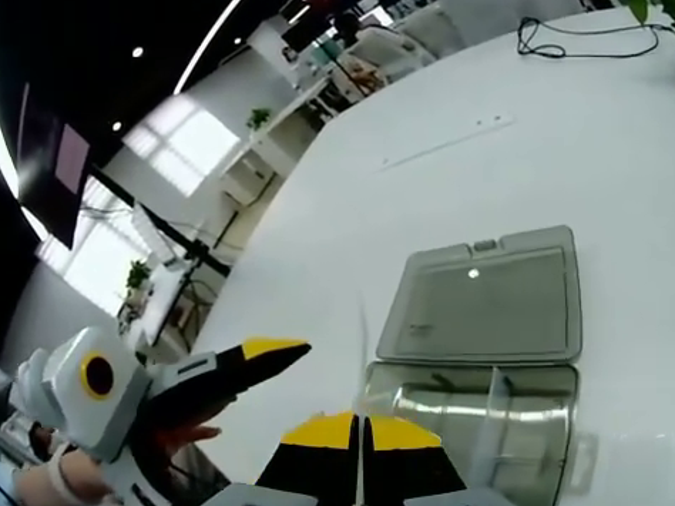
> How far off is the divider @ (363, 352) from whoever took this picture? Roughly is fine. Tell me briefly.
Approximately 30 centimeters.
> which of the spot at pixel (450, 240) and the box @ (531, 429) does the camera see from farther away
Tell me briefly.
The spot at pixel (450, 240).
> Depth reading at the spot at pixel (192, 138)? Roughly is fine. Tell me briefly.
About 458 centimeters from the camera.
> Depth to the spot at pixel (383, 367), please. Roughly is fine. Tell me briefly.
Approximately 23 centimeters.
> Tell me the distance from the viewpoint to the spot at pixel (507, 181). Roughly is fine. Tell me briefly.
31 centimeters.
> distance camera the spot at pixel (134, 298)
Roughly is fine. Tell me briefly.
Depth: 270 centimeters.
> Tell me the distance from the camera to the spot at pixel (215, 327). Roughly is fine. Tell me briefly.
Depth: 65 centimeters.
